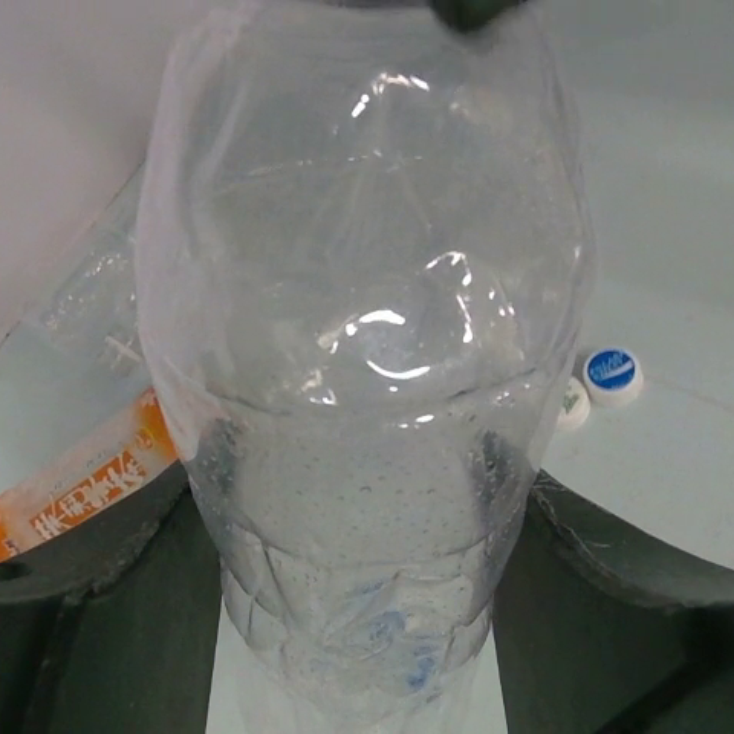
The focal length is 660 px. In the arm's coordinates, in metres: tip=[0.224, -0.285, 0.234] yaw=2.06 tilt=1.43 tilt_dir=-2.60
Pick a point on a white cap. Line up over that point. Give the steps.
White cap: at (613, 375)
Spot straight below the gripper: (538, 616)
Error right in the image ~ 0.059 m
Error up in the image ~ 0.115 m
Image right, in the arm's axes = (cos(yaw), sin(yaw)) = (cos(2.06), sin(2.06)) = (-0.470, 0.883)
Image up, in the arm's axes = (-sin(yaw), cos(yaw)) = (-0.883, -0.470)
Move = error right * image right + error up * image up = 0.059 * (-0.470, 0.883) + 0.115 * (-0.883, -0.470) = (-0.129, -0.002) m
New position = tip + move = (0.224, -0.285) + (-0.129, -0.002) = (0.095, -0.287) m
Length of the move = sqrt((-0.129)**2 + (-0.002)**2) = 0.129 m
Already lined up (within 0.02 m)? 0.129 >= 0.02, so no
